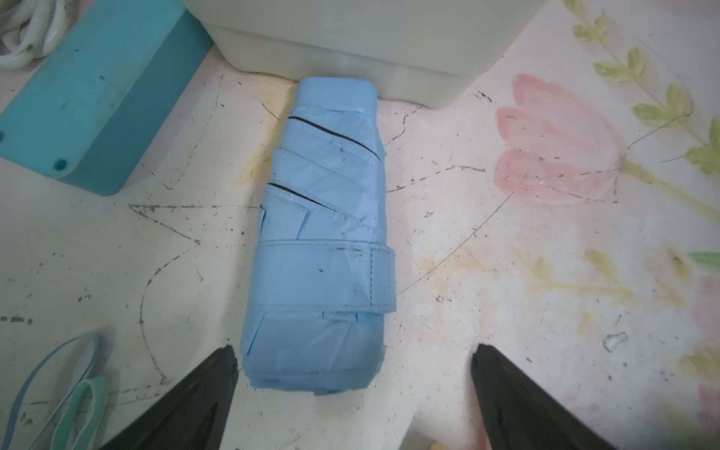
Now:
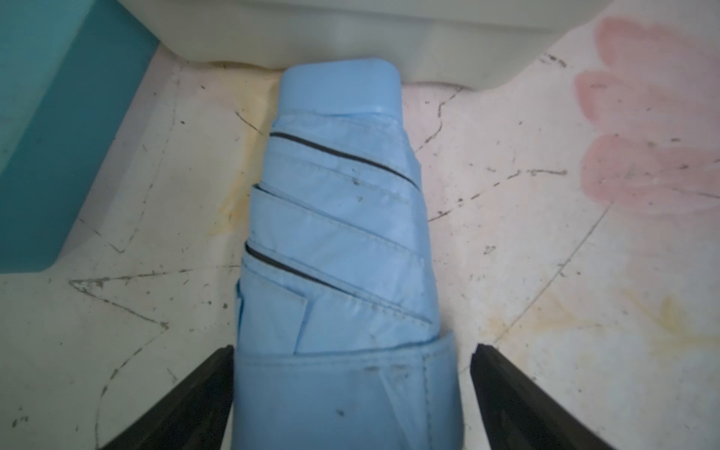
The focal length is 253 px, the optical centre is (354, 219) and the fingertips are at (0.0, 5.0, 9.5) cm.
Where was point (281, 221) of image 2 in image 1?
[293, 167]
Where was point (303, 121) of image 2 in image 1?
[311, 111]
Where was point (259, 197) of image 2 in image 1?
[280, 152]
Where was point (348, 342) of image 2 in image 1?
[329, 235]
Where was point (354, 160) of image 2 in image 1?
[342, 138]
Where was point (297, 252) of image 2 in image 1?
[302, 185]
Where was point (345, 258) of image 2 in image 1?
[331, 190]
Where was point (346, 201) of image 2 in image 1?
[334, 160]
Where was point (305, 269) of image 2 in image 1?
[306, 195]
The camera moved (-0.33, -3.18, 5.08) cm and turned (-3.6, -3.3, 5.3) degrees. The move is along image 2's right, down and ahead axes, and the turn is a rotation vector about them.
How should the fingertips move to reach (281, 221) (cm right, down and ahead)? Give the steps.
Same point in image 1: (293, 167)
Lens distortion: small, but non-square pixels can throw off triangulation
Estimated depth ≈ 8.2 cm
Right of the camera = (x - centre x) * depth / focal length = (281 - 354) * 8.2 / 253 = -2.4 cm
Down from the camera = (y - centre y) * depth / focal length = (221 - 219) * 8.2 / 253 = 0.1 cm
From the fingertips = (right, down, depth) - fingertips = (-2.4, 0.1, 8.2) - (0.0, 5.0, 9.5) = (-2.4, -4.9, -1.3) cm
Between the fingers? no
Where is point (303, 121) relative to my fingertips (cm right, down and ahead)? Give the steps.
Same point in image 1: (311, 111)
Lens distortion: small, but non-square pixels can throw off triangulation
Estimated depth ≈ 9.4 cm
Right of the camera ≈ -1.9 cm
Down from the camera ≈ -3.4 cm
From the fingertips = (right, down, depth) - fingertips = (-1.9, -3.4, 9.4) - (0.0, 5.0, 9.5) = (-1.9, -8.4, -0.1) cm
Between the fingers? no
